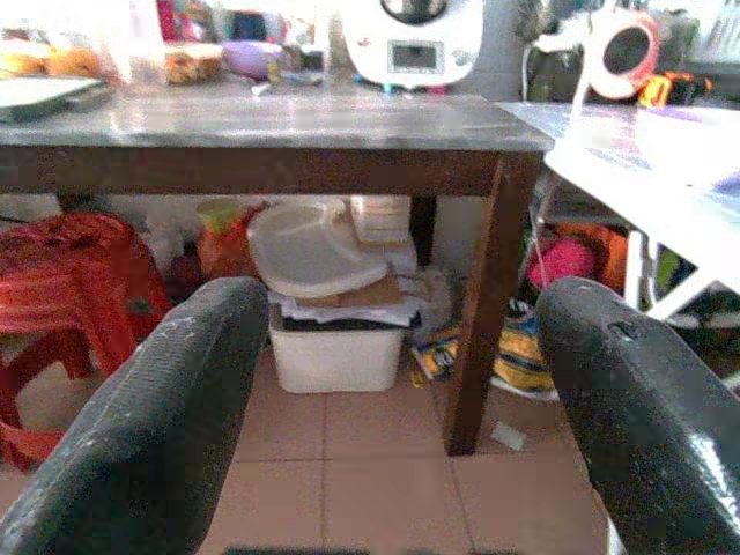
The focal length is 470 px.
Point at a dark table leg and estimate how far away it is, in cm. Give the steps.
Position in the image: (491, 286)
Opposite edges: (466, 299), (507, 307)
Size in pixels = sqrt((507 - 466)**2 + (307 - 299)**2) = 42 px
Real size ~ 7.1 cm
Depth = focal length * real size / size in pixels = 470 * 7.1 / 42 = 79.5 cm
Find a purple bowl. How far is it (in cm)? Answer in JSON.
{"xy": [248, 58], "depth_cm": 99.0}
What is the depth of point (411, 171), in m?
0.670
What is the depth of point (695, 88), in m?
0.870
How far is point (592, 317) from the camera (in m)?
0.079
